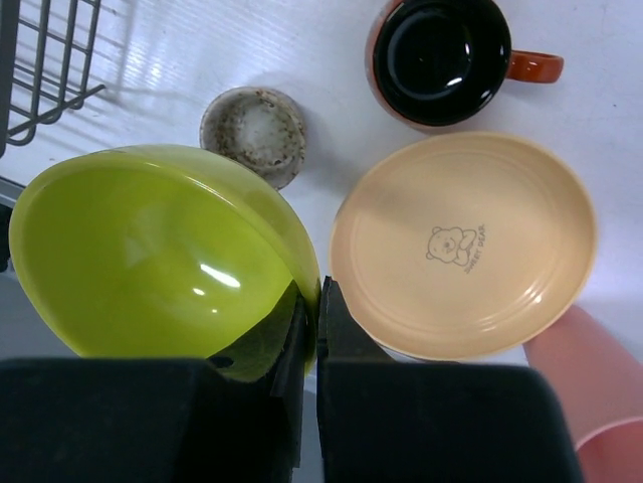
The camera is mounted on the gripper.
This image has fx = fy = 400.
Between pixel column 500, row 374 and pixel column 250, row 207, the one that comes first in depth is pixel column 500, row 374.
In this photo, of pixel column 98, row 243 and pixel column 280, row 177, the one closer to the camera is pixel column 98, row 243.
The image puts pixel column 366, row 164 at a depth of 30.5 cm.
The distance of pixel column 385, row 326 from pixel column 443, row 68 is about 21.4 cm.
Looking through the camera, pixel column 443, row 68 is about 25.6 cm away.
